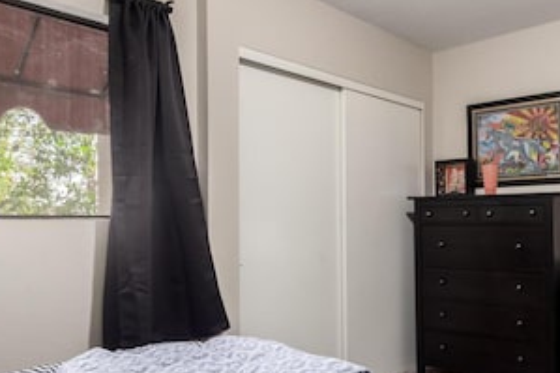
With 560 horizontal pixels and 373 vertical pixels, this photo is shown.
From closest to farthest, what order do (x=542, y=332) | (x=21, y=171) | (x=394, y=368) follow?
(x=21, y=171)
(x=542, y=332)
(x=394, y=368)

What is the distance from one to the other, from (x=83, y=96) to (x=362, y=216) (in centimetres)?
187

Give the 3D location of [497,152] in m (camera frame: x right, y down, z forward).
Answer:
(1.59, -0.25, 3.81)

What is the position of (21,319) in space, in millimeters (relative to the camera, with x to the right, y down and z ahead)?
(-968, 518, 2270)

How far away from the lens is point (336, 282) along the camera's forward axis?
3.52m

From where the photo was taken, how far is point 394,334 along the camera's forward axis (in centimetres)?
381

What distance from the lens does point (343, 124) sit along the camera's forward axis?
11.7 feet

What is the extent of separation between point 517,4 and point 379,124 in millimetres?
1170

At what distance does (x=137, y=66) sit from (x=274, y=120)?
2.94 feet

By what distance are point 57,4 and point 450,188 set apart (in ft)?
8.84

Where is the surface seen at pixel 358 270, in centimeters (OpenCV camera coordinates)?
(54, 57, 362)

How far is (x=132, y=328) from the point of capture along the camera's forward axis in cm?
243

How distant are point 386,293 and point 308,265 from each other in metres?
0.78

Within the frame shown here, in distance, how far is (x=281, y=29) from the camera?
321 cm

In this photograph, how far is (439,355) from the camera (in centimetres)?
355

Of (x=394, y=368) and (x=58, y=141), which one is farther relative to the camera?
(x=394, y=368)

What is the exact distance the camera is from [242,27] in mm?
3026

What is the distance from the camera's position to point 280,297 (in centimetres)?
320

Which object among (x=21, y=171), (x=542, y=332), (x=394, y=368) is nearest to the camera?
(x=21, y=171)

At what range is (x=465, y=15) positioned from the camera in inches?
140

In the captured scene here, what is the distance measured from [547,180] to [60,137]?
2.93m

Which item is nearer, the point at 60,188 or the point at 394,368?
the point at 60,188

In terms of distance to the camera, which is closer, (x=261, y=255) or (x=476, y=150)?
(x=261, y=255)
